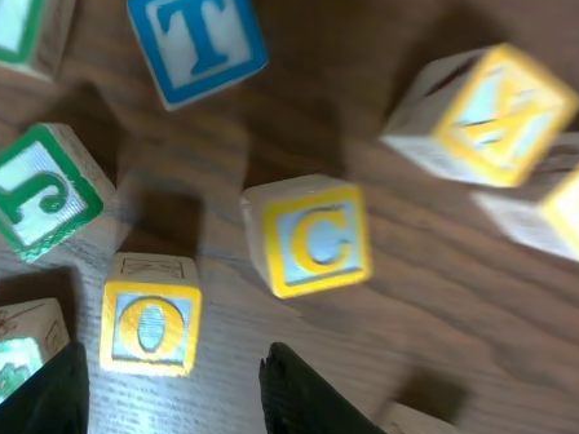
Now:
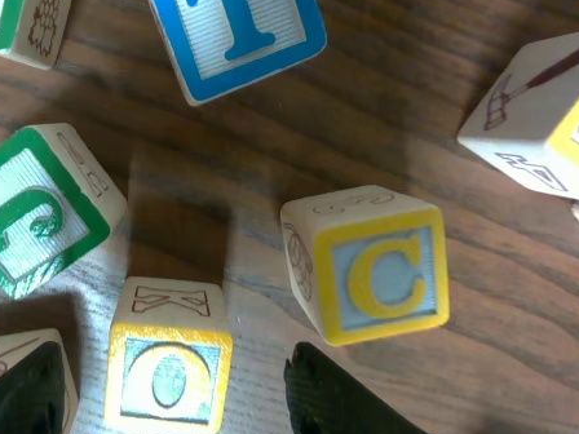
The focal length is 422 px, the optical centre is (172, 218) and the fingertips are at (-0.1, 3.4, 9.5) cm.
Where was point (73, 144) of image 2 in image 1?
[72, 139]
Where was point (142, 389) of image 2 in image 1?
[130, 336]
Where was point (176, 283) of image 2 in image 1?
[156, 256]
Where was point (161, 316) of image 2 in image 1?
[144, 277]
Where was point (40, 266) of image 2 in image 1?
[48, 235]
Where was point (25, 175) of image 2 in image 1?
[36, 162]
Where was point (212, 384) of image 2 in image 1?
[186, 330]
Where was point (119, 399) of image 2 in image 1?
[111, 346]
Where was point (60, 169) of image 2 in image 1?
[64, 157]
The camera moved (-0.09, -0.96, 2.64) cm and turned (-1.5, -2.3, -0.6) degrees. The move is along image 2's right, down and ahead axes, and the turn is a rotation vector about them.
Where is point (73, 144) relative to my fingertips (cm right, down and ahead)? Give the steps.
Same point in image 1: (72, 139)
Lens distortion: small
Without the rotation = (72, 139) rotated by (1.5, 2.3, 0.6) degrees = (90, 127)
Disparity in x = 90 - 73 = 17 px
Pixels from centre = 90 - 172 = -82 px
Depth = (focal length * move right - pixels from centre * move ahead) / disparity = (422 * (-0.09) - (-82) * 2.64) / 17 = (-37.98 - (-216.48)) / 17 = 178.5 / 17 = 10.5 cm
Right of the camera = (x - centre x) * depth / focal length = (73 - 172) * 10.5 / 422 = -2.5 cm
Down from the camera = (y - centre y) * depth / focal length = (144 - 218) * 10.5 / 422 = -1.8 cm
Offset = (right, down, depth) - fingertips = (-2.5, -1.8, 10.5) - (-0.1, 3.4, 9.5) = (-2.4, -5.2, 1.0) cm
If I closed now, would that point be between the fingertips? no
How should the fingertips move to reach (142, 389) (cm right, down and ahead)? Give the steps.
Same point in image 1: (130, 336)
Lens distortion: small
Without the rotation = (130, 336) rotated by (1.5, 2.3, 0.6) degrees = (146, 323)
Disparity in y = 323 - 389 = -66 px
Pixels from centre = 323 - 218 = 105 px
Depth = (focal length * move down - pixels from centre * move ahead) / disparity = (422 * (-0.96) - 105 * 2.64) / (-66) = (-405.12 - 277.2) / (-66) = -682.32 / (-66) = 10.3 cm
Right of the camera = (x - centre x) * depth / focal length = (142 - 172) * 10.3 / 422 = -0.7 cm
Down from the camera = (y - centre y) * depth / focal length = (389 - 218) * 10.3 / 422 = 4.2 cm
Offset = (right, down, depth) - fingertips = (-0.7, 4.2, 10.3) - (-0.1, 3.4, 9.5) = (-0.6, 0.8, 0.8) cm
If I closed now, would that point be between the fingertips? maybe
